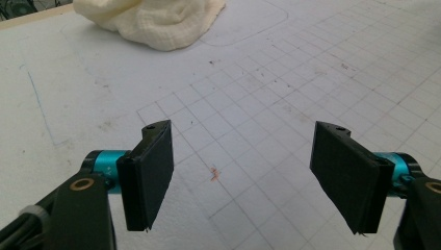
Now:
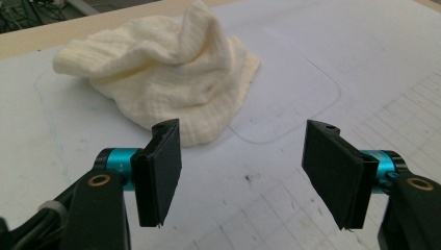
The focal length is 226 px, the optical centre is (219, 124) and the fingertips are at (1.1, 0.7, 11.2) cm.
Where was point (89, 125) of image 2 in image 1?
[100, 47]
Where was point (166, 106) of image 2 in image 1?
[151, 22]
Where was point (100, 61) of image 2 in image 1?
out of view
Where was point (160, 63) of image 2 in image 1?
out of view
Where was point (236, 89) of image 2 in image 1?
[201, 10]
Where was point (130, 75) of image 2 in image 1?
[126, 10]
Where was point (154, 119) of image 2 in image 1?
[143, 31]
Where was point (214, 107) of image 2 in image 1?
[186, 23]
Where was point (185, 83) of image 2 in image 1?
[163, 7]
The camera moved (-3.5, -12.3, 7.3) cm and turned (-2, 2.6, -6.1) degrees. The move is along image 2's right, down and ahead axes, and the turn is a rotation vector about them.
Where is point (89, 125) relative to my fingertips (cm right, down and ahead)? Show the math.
Match in image 1: (100, 47)
Lens distortion: small
Without the rotation = (100, 47) rotated by (2, -2.6, 6.1) degrees = (95, 23)
Disparity in y = 23 - 125 = -102 px
Pixels from centre = 23 - 124 = -101 px
Depth = (focal length * move down - pixels from centre * move ahead) / disparity = (226 * (-12.3) - (-101) * 7.3) / (-102) = (-2779.8 - (-737.3)) / (-102) = -2042.5 / (-102) = 20.0 cm
Right of the camera = (x - centre x) * depth / focal length = (89 - 219) * 20.0 / 226 = -11.5 cm
Down from the camera = (y - centre y) * depth / focal length = (125 - 124) * 20.0 / 226 = 0.1 cm
Offset = (right, down, depth) - fingertips = (-11.5, 0.1, 20.0) - (1.1, 0.7, 11.2) = (-12.6, -0.6, 8.8) cm
Would the fingertips close on that exact spot? no
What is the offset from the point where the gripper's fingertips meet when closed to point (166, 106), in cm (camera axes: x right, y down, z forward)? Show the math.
Match in image 1: (151, 22)
Lens distortion: small
Without the rotation = (151, 22) rotated by (2, -2.6, 6.1) degrees = (150, 3)
Disparity in y = 3 - 106 = -103 px
Pixels from centre = 3 - 124 = -121 px
Depth = (focal length * move down - pixels from centre * move ahead) / disparity = (226 * (-12.3) - (-121) * 7.3) / (-103) = (-2779.8 - (-883.3)) / (-103) = -1896.5 / (-103) = 18.4 cm
Right of the camera = (x - centre x) * depth / focal length = (166 - 219) * 18.4 / 226 = -4.3 cm
Down from the camera = (y - centre y) * depth / focal length = (106 - 124) * 18.4 / 226 = -1.5 cm
Offset = (right, down, depth) - fingertips = (-4.3, -1.5, 18.4) - (1.1, 0.7, 11.2) = (-5.4, -2.2, 7.2) cm
Would the fingertips close on that exact spot? no
